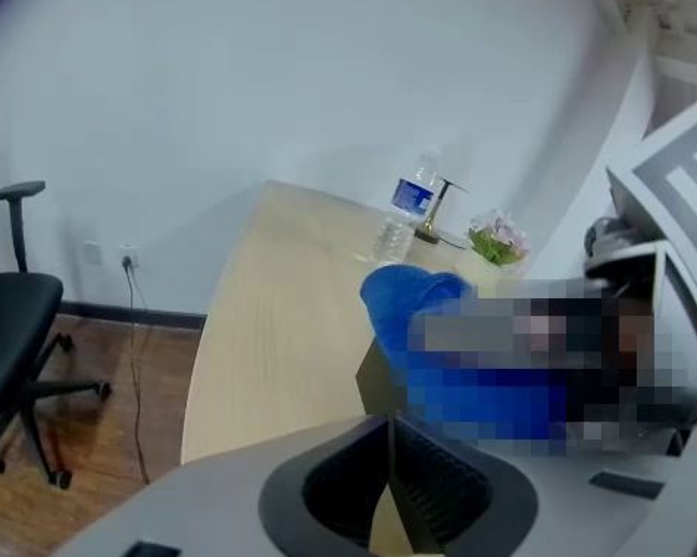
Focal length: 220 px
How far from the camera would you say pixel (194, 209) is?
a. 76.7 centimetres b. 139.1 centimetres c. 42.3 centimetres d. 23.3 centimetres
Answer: a
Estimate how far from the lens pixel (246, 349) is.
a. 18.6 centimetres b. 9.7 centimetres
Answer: a
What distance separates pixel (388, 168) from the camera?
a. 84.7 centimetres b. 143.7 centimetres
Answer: a
